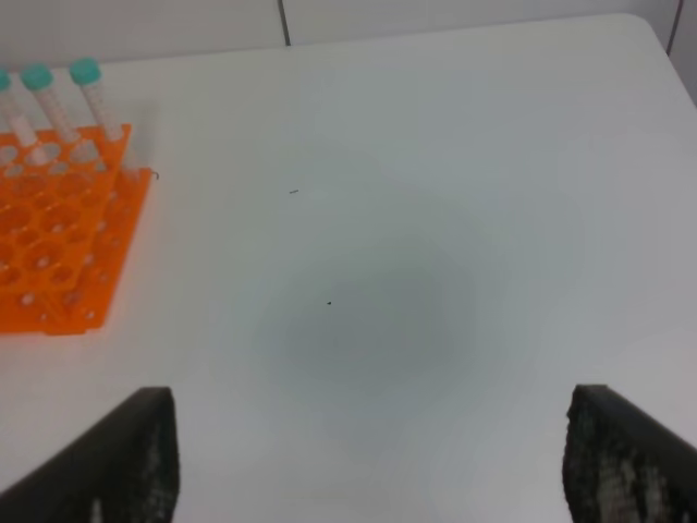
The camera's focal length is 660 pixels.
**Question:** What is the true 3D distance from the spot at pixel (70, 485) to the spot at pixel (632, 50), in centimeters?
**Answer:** 66.7 cm

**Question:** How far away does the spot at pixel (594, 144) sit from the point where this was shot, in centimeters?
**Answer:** 55.5 cm

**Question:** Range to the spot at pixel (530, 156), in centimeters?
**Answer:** 55.2 cm

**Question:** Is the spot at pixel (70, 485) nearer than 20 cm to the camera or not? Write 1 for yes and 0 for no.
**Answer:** 1

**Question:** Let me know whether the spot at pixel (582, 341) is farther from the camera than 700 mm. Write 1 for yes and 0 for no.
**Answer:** 0

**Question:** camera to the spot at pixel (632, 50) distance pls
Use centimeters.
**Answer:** 64.1 cm

